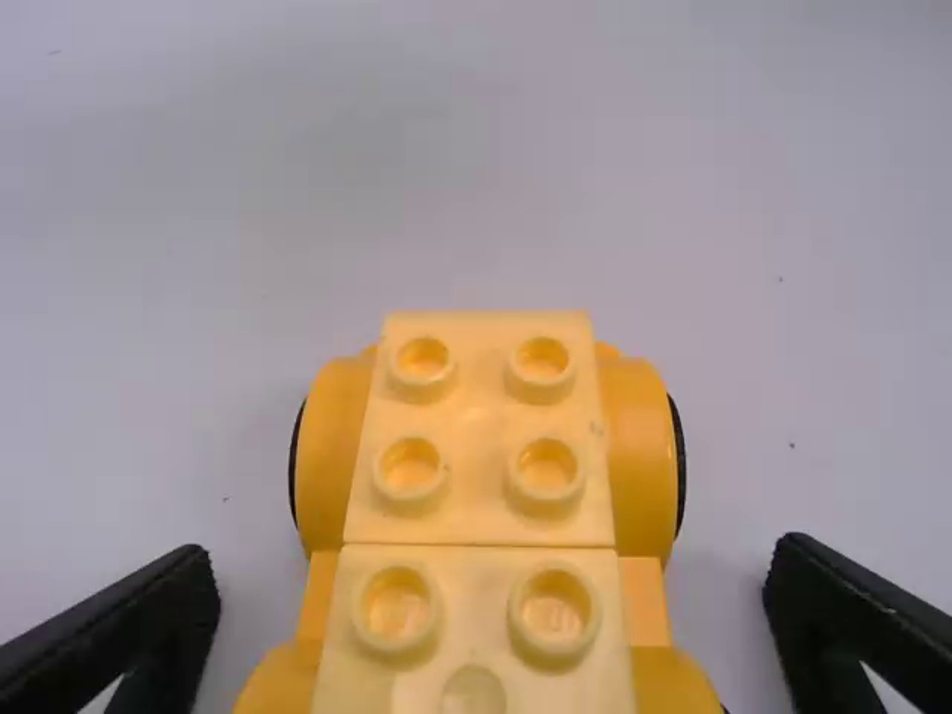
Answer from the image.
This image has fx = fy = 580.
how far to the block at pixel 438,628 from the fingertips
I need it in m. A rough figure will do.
Approx. 0.04 m
